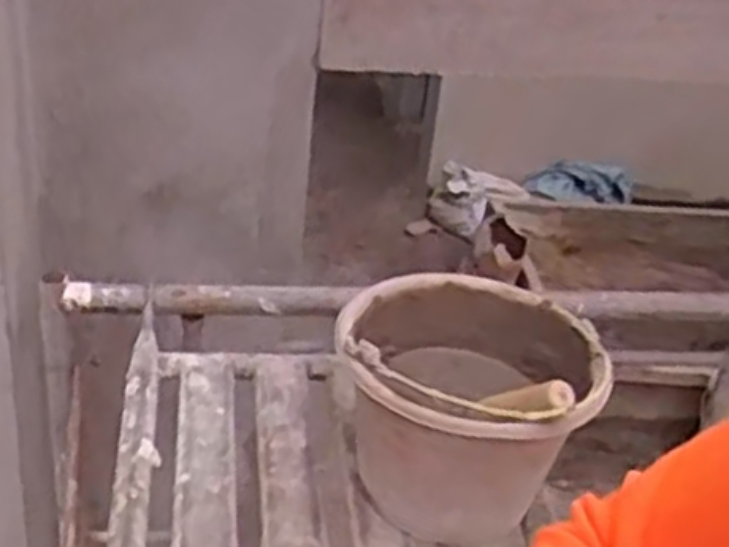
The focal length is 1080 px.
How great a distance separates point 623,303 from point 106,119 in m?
0.841

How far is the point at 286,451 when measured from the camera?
1213 mm

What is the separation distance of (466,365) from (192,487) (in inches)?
13.06

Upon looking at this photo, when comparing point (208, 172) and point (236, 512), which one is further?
point (208, 172)

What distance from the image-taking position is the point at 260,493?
3.798 ft

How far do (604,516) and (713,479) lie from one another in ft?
0.196

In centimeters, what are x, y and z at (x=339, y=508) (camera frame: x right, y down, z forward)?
(-2.7, 25.1, 115.1)

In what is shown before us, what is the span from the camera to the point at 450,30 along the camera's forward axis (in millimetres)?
1625

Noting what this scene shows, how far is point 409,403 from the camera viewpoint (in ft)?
3.317

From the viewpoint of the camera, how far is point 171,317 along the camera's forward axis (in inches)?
61.18

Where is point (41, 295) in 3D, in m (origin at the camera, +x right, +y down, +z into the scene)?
(-0.450, 0.031, 1.468)

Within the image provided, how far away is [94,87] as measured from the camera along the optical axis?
1.676 m

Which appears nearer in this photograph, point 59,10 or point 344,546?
point 344,546

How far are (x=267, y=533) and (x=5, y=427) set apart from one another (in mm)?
709

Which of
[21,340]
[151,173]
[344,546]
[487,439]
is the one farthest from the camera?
[151,173]

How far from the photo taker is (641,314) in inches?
62.34

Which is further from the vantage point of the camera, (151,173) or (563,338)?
(151,173)

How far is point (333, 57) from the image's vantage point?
1.668m

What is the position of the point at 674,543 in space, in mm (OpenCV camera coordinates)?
(94, 82, 338)

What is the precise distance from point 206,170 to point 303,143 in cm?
16.5

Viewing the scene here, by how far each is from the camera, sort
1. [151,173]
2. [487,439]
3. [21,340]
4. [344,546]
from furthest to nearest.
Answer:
[151,173] → [21,340] → [344,546] → [487,439]

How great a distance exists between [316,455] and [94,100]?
771 mm

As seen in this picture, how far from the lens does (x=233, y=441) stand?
1.227 metres
